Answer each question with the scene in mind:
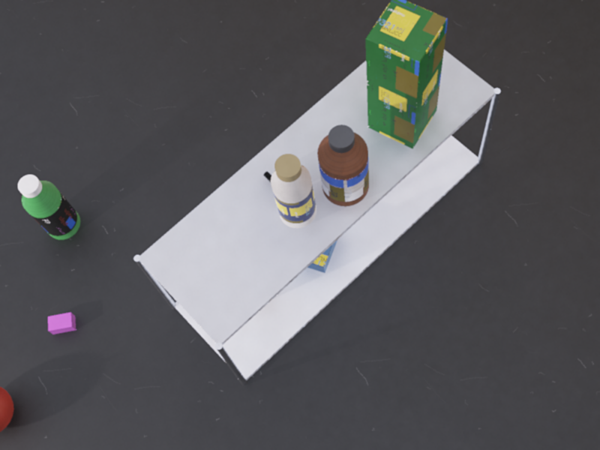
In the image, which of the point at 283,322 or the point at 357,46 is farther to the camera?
the point at 357,46

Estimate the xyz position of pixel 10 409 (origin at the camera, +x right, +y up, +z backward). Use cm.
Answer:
(-40.5, -25.7, -116.8)

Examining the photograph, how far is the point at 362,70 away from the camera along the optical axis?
113.3cm

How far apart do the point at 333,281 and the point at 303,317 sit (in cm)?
7.0

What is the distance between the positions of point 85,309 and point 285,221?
392 mm

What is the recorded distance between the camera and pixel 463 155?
1290mm

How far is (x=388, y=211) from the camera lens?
1264 millimetres

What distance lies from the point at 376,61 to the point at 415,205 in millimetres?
365

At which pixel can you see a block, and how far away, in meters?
(61,323), 1.229 meters

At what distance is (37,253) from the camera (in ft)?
4.257

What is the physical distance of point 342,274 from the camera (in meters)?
1.232

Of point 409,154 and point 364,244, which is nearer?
point 409,154

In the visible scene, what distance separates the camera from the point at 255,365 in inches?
46.88

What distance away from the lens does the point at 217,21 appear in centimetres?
143.8

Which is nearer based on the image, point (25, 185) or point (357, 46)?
point (25, 185)

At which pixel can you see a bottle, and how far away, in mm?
(49, 207), 1211 mm

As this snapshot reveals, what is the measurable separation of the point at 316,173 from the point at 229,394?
34.6 centimetres

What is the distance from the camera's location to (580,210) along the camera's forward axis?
4.089ft

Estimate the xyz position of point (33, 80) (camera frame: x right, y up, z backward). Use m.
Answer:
(-0.454, 0.246, -1.425)
